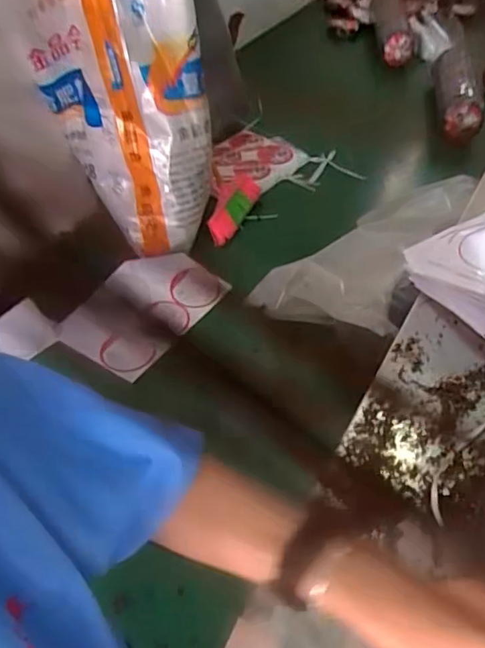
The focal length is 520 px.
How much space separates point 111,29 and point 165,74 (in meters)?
0.163

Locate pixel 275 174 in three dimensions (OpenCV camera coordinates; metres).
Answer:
(0.140, -0.559, 2.187)

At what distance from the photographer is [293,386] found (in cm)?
149.5

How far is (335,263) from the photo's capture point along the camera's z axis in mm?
1627

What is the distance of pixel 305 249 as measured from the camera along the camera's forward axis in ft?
6.247

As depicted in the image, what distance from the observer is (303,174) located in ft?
7.092

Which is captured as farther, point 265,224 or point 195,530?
point 265,224

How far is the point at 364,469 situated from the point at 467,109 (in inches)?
83.29

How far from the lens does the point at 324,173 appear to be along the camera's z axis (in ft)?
7.055

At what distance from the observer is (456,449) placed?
56.6 centimetres

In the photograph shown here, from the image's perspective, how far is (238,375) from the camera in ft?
5.148

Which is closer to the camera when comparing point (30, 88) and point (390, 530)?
point (390, 530)

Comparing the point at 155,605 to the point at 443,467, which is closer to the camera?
the point at 443,467

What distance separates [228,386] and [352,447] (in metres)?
1.008

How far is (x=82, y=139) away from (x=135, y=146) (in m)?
0.217

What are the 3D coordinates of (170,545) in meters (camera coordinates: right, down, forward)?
(-0.056, 0.171, 0.387)

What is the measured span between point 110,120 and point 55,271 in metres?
0.595

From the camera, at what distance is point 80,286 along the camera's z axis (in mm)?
2016

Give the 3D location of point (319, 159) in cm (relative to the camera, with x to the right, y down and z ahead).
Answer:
(31.3, -62.1, 219.0)

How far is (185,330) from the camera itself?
1.672 metres

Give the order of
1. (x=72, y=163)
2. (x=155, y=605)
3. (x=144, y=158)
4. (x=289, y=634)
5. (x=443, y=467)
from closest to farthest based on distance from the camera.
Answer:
(x=289, y=634) → (x=443, y=467) → (x=155, y=605) → (x=144, y=158) → (x=72, y=163)

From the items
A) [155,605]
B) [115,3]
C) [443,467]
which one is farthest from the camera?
[115,3]

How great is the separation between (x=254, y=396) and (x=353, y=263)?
499mm
